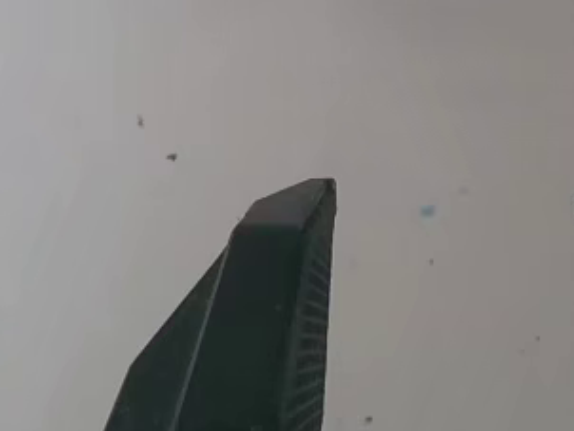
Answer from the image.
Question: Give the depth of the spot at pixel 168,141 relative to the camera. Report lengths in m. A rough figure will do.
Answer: about 0.22 m

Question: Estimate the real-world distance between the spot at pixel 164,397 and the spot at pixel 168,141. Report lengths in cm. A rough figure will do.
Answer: about 16 cm

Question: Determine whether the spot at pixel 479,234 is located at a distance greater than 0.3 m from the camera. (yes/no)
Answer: no

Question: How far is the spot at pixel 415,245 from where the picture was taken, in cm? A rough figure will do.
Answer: about 17 cm

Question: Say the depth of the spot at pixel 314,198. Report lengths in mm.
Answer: about 88 mm

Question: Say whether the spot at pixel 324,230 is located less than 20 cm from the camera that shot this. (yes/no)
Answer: yes

